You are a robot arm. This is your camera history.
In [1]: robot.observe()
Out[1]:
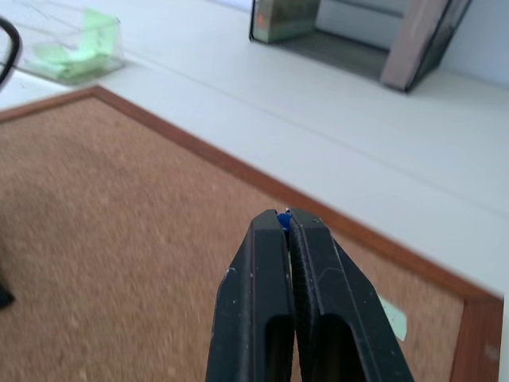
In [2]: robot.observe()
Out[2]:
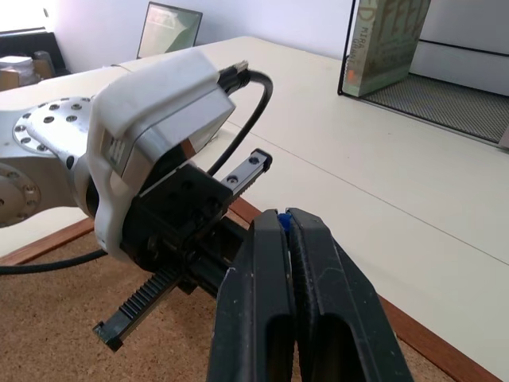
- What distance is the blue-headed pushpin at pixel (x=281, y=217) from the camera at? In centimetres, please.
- The blue-headed pushpin at pixel (x=281, y=217) lies at roughly 8.9 cm from the camera.
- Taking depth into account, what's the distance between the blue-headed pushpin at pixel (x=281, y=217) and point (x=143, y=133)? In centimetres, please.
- Going straight from the blue-headed pushpin at pixel (x=281, y=217) to point (x=143, y=133) covers 4.8 cm.
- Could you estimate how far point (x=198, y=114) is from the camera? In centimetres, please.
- The estimated depth of point (x=198, y=114) from the camera is 10.3 cm.
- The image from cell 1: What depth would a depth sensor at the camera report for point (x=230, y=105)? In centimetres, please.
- Measured from the camera, point (x=230, y=105) is 35.2 cm away.
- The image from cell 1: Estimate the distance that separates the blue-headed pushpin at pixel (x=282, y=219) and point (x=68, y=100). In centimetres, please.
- The direct distance between the blue-headed pushpin at pixel (x=282, y=219) and point (x=68, y=100) works out to 29.4 cm.
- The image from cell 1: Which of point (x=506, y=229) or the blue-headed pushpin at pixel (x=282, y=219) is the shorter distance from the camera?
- Of point (x=506, y=229) and the blue-headed pushpin at pixel (x=282, y=219), the camera is closer to the blue-headed pushpin at pixel (x=282, y=219).
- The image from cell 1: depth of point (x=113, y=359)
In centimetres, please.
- From the lens, point (x=113, y=359) is about 13.2 cm away.
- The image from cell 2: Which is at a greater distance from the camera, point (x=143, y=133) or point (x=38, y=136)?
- From the camera's viewpoint, the farther of point (x=143, y=133) and point (x=38, y=136) is point (x=38, y=136).
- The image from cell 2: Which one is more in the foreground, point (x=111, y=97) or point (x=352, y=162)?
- Looking at point (x=111, y=97) and point (x=352, y=162), what sits nearer the lens is point (x=111, y=97).
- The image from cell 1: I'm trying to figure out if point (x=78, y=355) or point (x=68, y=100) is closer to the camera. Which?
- Measured from the camera, the closer of point (x=78, y=355) and point (x=68, y=100) is point (x=78, y=355).
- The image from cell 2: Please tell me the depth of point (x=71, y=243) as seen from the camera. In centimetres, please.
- Measured from the camera, point (x=71, y=243) is 25.7 cm away.
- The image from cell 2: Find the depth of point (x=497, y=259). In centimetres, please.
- In camera coordinates, point (x=497, y=259) has a depth of 25.2 cm.
